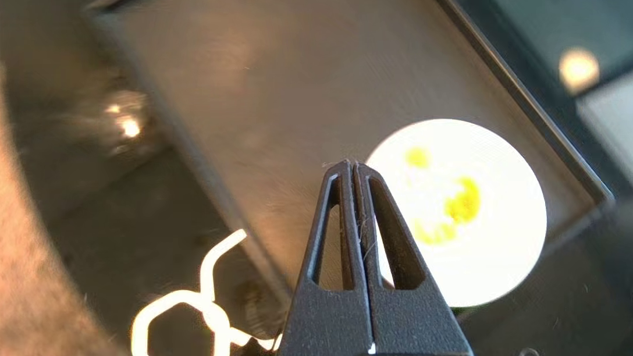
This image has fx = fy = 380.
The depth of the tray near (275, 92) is 301mm.
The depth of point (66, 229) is 286mm.
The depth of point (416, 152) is 264mm.
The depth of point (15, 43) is 312mm.
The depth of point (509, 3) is 320mm.
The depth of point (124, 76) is 306mm.
